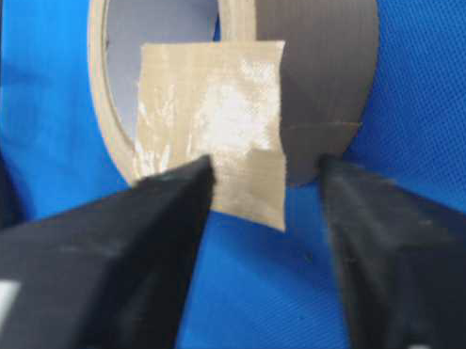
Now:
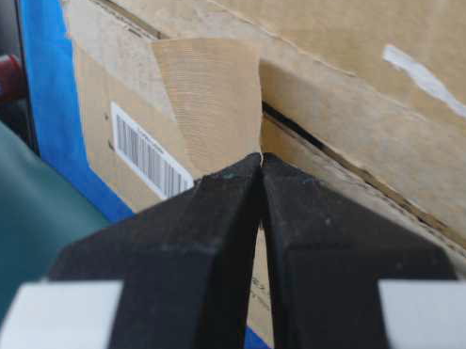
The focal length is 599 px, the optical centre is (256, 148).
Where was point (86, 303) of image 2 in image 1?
moved
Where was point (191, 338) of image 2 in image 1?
on the gripper
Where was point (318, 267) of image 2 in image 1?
on the gripper
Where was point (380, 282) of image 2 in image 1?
on the gripper
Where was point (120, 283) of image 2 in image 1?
on the gripper
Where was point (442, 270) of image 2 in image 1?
on the gripper
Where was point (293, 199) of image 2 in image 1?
on the gripper
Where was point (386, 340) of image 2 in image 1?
on the gripper
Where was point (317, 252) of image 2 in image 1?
on the gripper
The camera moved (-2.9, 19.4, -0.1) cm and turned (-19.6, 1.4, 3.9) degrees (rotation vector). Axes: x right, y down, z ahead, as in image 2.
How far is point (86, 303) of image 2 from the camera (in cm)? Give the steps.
In image 1: it moved, so can't triangulate
Depth ≈ 6.4 cm
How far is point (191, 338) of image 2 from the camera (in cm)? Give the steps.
In image 1: it moves with the camera, so can't triangulate
Depth ≈ 6.0 cm
